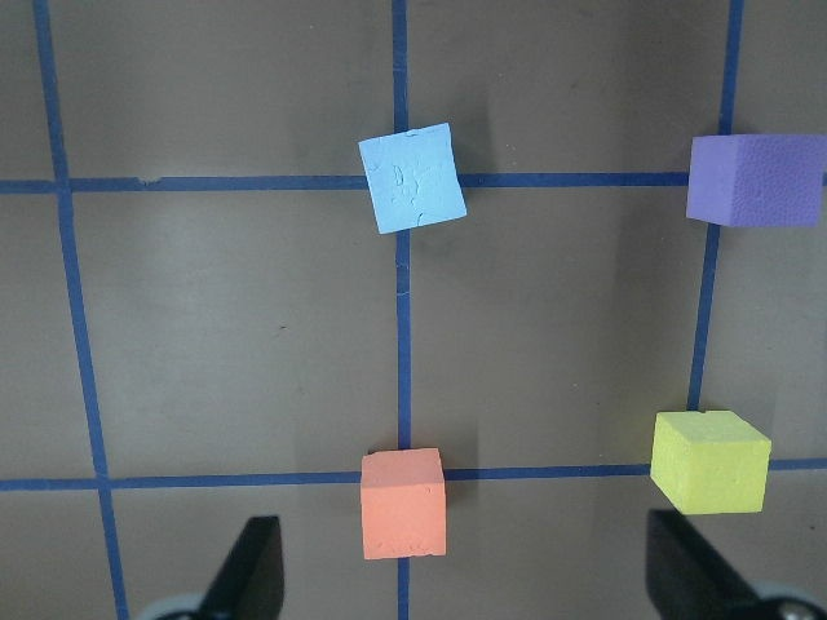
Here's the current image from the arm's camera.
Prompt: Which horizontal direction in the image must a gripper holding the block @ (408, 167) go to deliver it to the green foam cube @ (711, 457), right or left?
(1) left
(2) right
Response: 2

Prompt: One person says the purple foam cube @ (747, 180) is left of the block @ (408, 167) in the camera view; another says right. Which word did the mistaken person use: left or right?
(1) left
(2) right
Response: 1

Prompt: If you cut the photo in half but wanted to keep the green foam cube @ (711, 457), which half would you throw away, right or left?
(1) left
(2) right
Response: 1

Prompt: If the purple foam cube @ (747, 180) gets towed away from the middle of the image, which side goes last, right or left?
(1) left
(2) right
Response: 1

